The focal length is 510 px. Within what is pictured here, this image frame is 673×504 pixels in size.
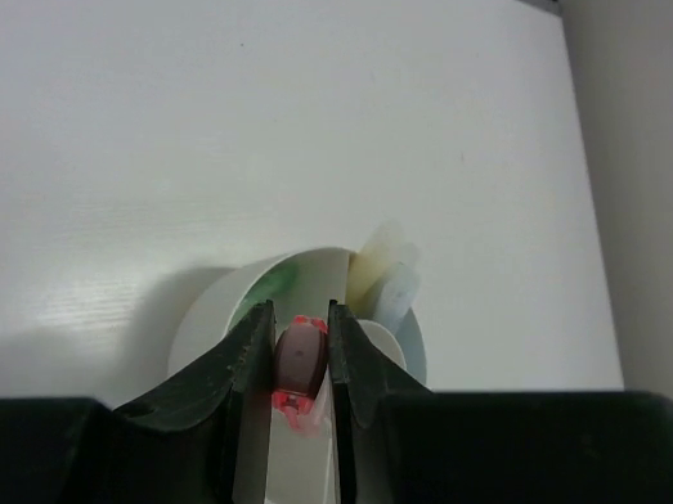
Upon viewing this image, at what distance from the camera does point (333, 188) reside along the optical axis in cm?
42.1

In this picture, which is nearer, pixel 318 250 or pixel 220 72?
pixel 318 250

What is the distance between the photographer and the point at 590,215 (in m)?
0.691

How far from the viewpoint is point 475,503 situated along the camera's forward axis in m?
0.030

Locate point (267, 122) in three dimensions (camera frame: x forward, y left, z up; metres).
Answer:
(0.390, 0.054, 0.100)

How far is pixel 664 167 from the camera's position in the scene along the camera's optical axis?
2.268 ft

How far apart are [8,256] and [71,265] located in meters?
0.032

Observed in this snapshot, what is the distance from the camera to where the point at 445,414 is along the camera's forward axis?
33mm

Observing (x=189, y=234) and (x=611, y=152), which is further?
(x=611, y=152)

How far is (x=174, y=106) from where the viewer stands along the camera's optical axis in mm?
344

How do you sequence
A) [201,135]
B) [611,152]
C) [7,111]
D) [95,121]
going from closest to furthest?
[7,111] → [95,121] → [201,135] → [611,152]

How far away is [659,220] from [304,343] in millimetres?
739

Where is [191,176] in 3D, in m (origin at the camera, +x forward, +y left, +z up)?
(0.345, 0.100, 0.052)

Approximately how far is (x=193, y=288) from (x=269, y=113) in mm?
150

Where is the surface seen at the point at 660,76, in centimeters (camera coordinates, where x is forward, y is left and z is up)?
(68.9, -43.9, 23.8)

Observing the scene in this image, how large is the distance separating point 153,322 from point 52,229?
81 mm

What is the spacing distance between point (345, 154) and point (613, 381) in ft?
1.629

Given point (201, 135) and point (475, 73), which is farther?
point (475, 73)

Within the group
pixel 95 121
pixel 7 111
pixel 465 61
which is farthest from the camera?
pixel 465 61

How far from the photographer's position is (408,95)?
49.5cm

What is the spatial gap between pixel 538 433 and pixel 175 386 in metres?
0.066

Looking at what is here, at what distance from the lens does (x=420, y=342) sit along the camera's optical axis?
0.328 m

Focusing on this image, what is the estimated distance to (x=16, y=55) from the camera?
288 mm
